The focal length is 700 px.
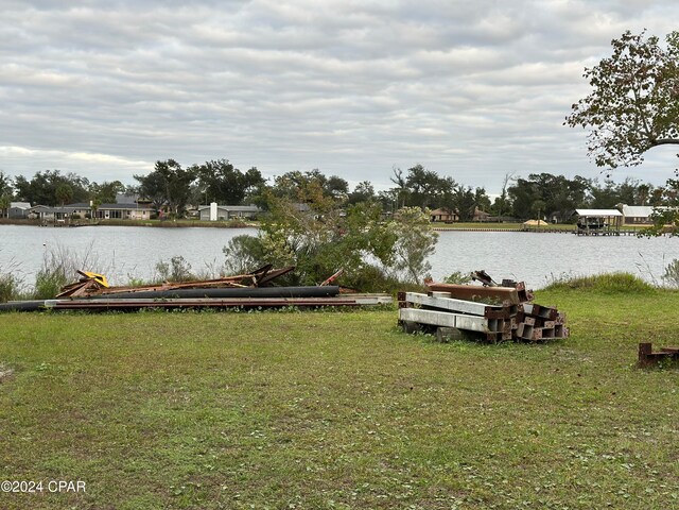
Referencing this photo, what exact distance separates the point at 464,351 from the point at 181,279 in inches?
474

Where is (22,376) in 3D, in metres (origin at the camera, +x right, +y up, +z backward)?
(-3.60, -1.38, -7.94)

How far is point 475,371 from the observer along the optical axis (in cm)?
858

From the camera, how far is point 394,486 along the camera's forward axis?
4.89 m

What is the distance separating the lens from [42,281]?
17.0 m

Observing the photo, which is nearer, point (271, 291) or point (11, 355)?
point (11, 355)

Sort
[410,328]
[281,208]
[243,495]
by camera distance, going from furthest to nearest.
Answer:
1. [281,208]
2. [410,328]
3. [243,495]

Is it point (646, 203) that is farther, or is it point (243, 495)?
point (646, 203)

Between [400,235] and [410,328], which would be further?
[400,235]

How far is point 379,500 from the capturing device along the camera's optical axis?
4656mm

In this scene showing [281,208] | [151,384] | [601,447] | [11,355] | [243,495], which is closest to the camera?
[243,495]

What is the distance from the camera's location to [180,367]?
340 inches

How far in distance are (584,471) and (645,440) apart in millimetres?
1047

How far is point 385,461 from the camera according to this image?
17.6 ft

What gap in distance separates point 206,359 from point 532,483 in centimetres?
524

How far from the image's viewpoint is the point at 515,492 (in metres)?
4.80

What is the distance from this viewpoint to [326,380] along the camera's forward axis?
789cm

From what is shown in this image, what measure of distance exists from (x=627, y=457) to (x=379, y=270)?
1436cm

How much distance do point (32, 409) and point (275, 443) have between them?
2498mm

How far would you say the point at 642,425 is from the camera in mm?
6336

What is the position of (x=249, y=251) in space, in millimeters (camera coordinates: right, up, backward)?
(-2640, 109, -20578)

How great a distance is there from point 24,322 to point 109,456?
27.0 ft

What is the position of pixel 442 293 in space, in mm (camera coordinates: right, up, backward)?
(1828, -684, -12352)
